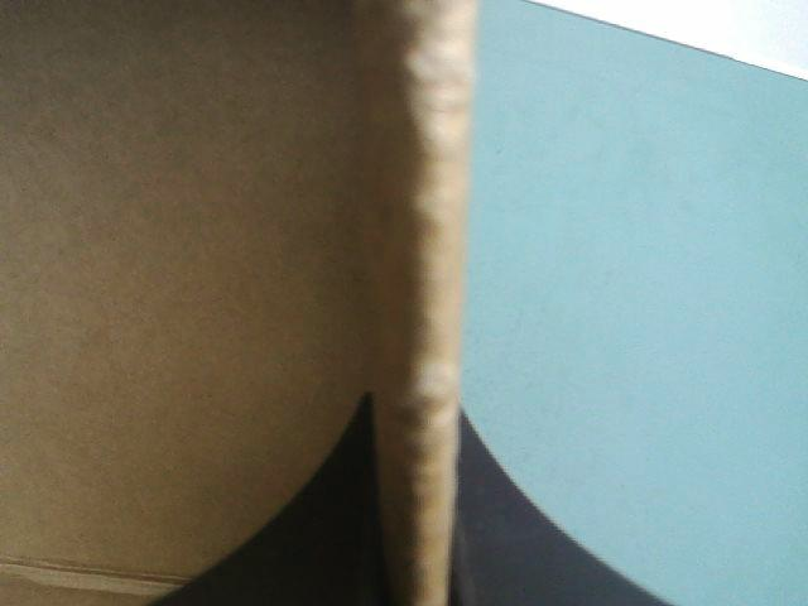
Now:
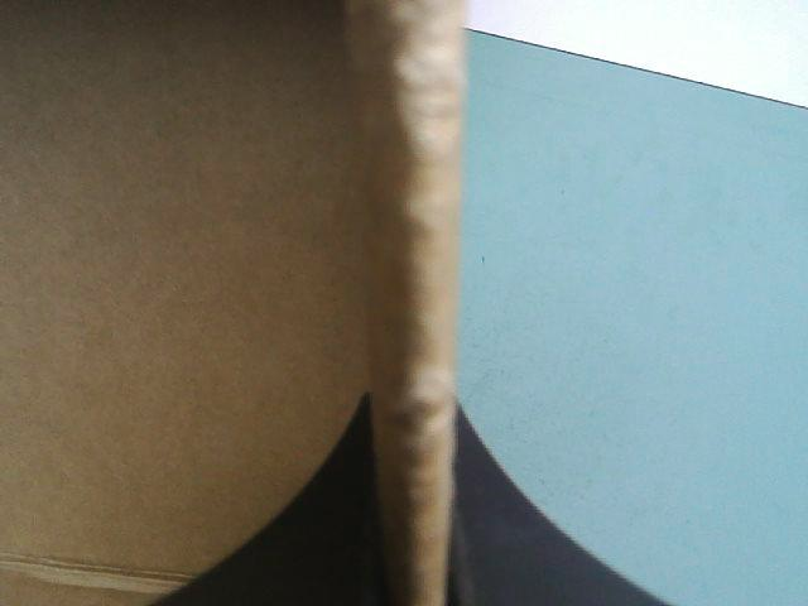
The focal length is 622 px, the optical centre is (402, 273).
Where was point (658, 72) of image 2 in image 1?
[591, 20]
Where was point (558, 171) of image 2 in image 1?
[493, 128]
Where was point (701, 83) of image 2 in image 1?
[634, 33]
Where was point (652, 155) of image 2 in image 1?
[587, 111]
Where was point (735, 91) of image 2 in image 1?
[667, 42]
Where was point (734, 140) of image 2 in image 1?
[667, 95]
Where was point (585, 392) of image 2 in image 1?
[527, 364]
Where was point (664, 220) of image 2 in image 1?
[601, 180]
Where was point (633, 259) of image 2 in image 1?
[571, 223]
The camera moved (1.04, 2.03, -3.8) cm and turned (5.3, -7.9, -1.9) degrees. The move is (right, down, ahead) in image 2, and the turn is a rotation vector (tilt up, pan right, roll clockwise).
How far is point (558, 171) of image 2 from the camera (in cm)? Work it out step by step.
In image 1: (493, 128)
Lens distortion: small
With the camera's turn undone = (493, 128) rotated by (-5.3, 7.9, 1.9) degrees = (585, 189)
Shift in x = 585 - 558 = 27 px
Pixels from centre = 585 - 402 = 183 px
Depth = (focal length * move right - pixels from centre * move ahead) / shift = (622 * 1.04 - 183 * (-3.8)) / 27 = (646.88 - (-695.4)) / 27 = 1342.28 / 27 = 49.7 cm
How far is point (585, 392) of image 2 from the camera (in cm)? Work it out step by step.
In image 1: (527, 364)
Lens distortion: small
With the camera's turn undone = (527, 364) rotated by (-5.3, 7.9, 1.9) degrees = (618, 434)
Shift in y = 434 - 392 = 42 px
Pixels from centre = 434 - 273 = 161 px
Depth = (focal length * move down - pixels from centre * move ahead) / shift = (622 * 2.03 - 161 * (-3.8)) / 42 = (1262.66 - (-611.8)) / 42 = 1874.46 / 42 = 44.6 cm
